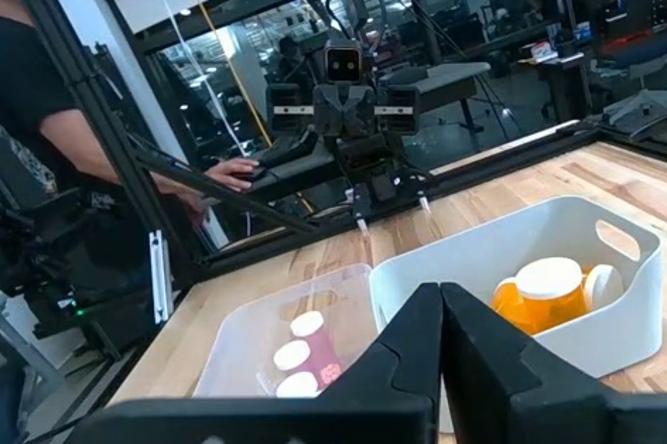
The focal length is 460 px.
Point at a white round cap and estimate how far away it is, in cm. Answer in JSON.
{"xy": [293, 355], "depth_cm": 34.5}
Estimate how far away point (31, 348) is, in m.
1.537
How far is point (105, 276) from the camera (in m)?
0.809
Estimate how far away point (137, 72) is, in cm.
342.4
